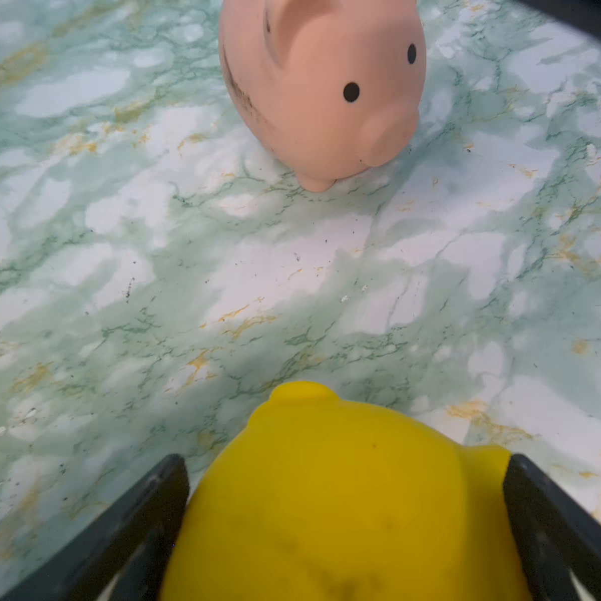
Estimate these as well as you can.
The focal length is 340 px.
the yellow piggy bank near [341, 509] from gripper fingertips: 2.3 centimeters
